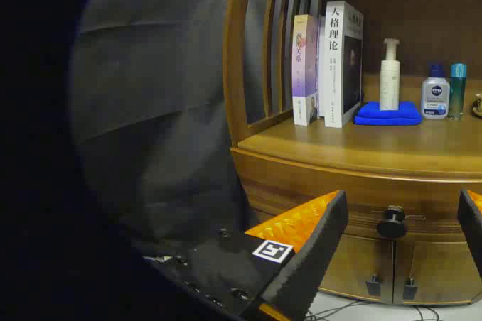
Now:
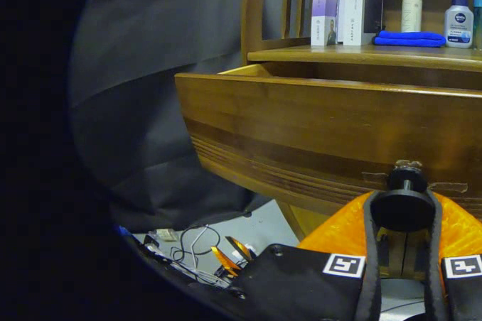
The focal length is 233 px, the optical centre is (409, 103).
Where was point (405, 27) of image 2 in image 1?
[383, 100]
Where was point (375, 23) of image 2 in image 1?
[355, 94]
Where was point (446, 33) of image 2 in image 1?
[423, 106]
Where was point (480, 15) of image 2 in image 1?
[457, 85]
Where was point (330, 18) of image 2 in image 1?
[311, 96]
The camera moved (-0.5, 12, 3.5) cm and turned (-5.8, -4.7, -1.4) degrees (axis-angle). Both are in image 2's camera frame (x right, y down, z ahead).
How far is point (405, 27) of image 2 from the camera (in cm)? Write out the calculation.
In image 1: (383, 100)
Lens distortion: too large to triangulate
Depth ≈ 46.4 cm
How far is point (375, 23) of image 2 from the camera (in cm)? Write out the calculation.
In image 1: (355, 94)
Lens distortion: too large to triangulate
Depth ≈ 46.0 cm
